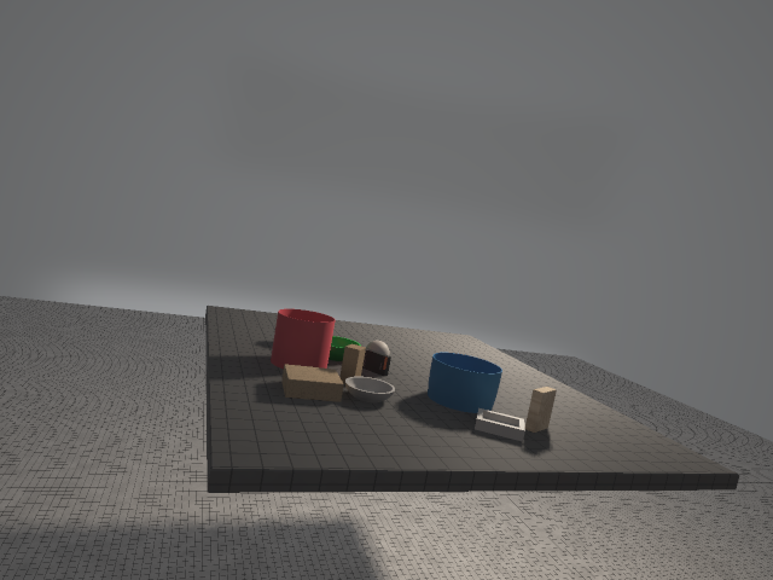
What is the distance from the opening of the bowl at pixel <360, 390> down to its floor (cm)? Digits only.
1.9

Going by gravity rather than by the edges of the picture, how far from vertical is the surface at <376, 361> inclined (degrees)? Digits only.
1

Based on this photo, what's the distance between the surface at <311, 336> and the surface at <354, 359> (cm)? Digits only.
10.0

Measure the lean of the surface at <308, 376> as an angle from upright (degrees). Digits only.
88

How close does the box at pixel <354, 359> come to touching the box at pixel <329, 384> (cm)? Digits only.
3.0

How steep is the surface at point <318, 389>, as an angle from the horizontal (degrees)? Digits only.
90

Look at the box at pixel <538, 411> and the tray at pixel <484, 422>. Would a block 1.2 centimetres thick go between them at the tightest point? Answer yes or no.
No

